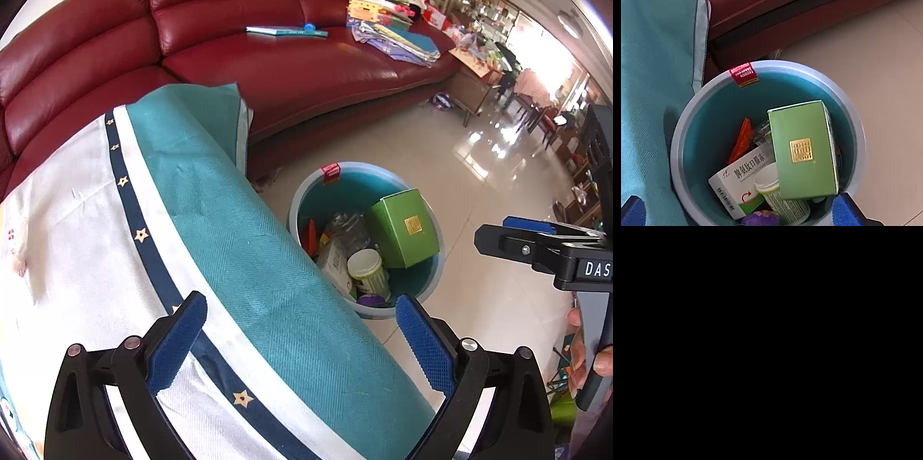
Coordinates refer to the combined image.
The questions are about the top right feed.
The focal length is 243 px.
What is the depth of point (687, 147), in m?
0.31
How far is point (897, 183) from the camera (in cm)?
57.4
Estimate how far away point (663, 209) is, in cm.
22.6
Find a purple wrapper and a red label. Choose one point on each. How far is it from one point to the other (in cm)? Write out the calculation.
Purple wrapper: at (762, 219), depth: about 29.7 cm
Red label: at (743, 74), depth: about 31.9 cm
Gap across the image: about 19.2 cm
Depth gap = 31.9 - 29.7 = 2.2 cm
Straight-line distance = sqrt(gap across the image^2 + depth gap^2) = sqrt(19.2^2 + 2.2^2) = 19.3 cm
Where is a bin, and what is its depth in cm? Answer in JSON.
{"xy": [854, 129], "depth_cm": 24.8}
